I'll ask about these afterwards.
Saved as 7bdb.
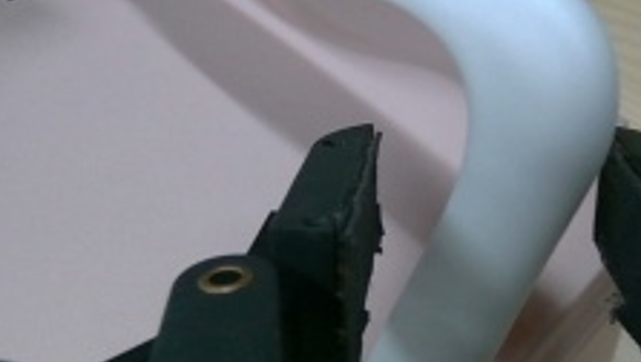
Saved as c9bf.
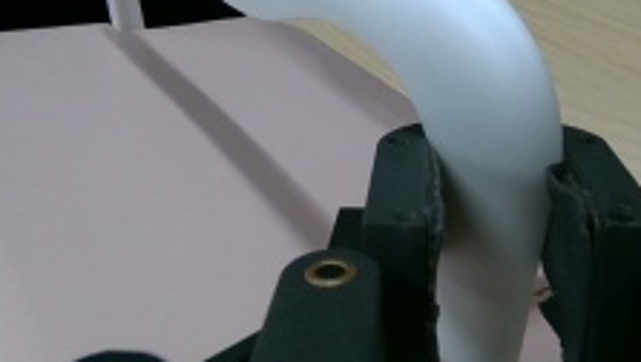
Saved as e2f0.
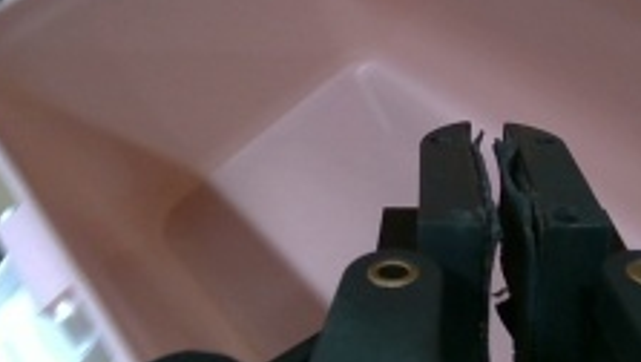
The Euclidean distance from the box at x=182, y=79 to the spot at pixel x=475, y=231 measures 9.0 inches.
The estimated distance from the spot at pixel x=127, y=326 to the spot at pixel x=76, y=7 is 5.3 inches.
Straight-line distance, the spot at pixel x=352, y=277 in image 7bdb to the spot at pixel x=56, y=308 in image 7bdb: 3.2 inches.
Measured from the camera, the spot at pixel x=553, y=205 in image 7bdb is 3.2 inches away.
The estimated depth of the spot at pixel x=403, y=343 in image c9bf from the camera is 3.0 inches.
